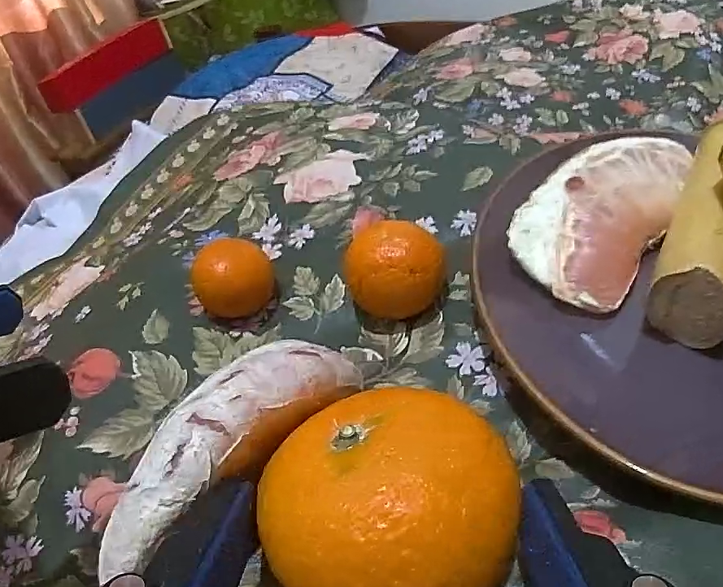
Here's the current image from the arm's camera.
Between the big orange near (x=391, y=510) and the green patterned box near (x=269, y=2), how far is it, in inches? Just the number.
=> 62.4
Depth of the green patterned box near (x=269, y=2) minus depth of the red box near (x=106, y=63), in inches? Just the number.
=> 18.1
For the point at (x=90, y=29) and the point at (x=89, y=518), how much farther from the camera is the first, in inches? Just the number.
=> 46.6
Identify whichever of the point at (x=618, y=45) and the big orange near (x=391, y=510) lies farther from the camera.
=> point at (x=618, y=45)
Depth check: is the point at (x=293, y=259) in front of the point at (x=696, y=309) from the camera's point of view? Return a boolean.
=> False
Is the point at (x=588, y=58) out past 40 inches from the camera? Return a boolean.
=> False
